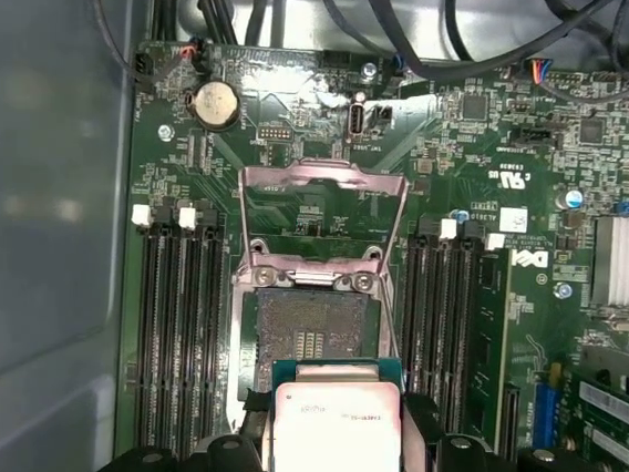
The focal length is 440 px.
Q1. Tell me the distance between the point at (334,426) and the point at (225,226). (in mm) Use a full sentence.
A1. The segment joining the point at (334,426) and the point at (225,226) has a length of 105 mm.

Q2. Measure the point at (550,342) to the point at (556,190), straight line. (in mm) Use a full sentence.
A2. The actual distance between the point at (550,342) and the point at (556,190) is close to 75 mm.

Q3. What depth does the camera see the point at (334,426) at, in mm? Use a full sentence.
A3. The point at (334,426) has a depth from the camera of 148 mm.

Q4. distance from camera to the point at (550,342), in mm? Use a full sentence.
A4. The point at (550,342) lies at roughly 213 mm from the camera.

Q5. Report the depth value at the point at (556,190). (in mm) Use a full sentence.
A5. The camera is separated from the point at (556,190) by 213 mm.

Q6. Give me the depth of the point at (225,226). (in mm) Use a full sentence.
A6. From where the picture was taken, the point at (225,226) is about 210 mm away.

Q7. Less than 100 mm between the lens and the point at (499,83)?
A7. No

Q8. What's the as-the-crow-flies distance from the point at (207,380) to the point at (499,83), in mm? Use a full sentence.
A8. The distance separating the point at (207,380) and the point at (499,83) is roughly 201 mm.

